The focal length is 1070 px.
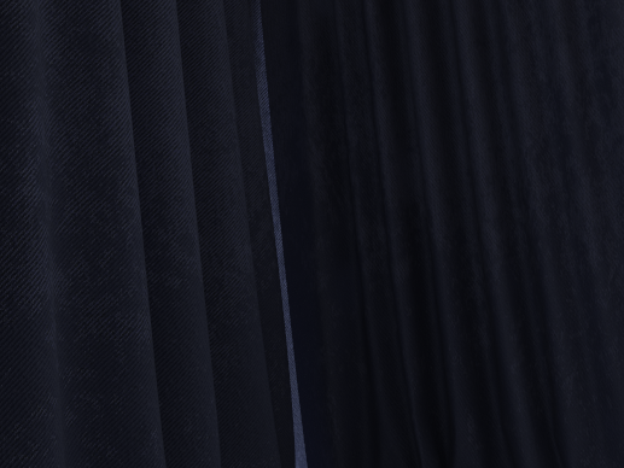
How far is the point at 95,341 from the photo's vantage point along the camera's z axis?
134 cm

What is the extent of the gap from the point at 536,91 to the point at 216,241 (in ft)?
2.02

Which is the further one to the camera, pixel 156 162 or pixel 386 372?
pixel 386 372

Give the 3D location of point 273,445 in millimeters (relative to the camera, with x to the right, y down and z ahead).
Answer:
(-63, 338, 1759)

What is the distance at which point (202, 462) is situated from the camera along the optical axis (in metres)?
1.53

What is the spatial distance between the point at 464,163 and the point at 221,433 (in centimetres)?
64

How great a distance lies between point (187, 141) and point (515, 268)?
0.68 metres

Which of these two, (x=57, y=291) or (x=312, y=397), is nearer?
(x=57, y=291)

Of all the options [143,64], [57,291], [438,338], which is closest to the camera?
[57,291]

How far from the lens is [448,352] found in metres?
1.85

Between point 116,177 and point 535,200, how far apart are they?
0.79 m

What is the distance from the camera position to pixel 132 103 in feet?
4.84

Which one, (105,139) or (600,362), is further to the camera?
(600,362)

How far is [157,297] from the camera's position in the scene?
1.50m

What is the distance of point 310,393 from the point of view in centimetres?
200

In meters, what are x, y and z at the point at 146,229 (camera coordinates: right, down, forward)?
(-0.23, -0.01, 1.49)

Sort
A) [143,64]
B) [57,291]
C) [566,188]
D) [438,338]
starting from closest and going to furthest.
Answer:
[57,291] < [143,64] < [566,188] < [438,338]

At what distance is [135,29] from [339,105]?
0.61 m

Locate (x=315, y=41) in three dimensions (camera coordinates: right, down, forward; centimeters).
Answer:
(1, -35, 194)

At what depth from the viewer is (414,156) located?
6.41ft

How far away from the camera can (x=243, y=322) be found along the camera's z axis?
1.71 m

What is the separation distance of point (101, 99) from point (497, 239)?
79 centimetres

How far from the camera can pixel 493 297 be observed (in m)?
1.82
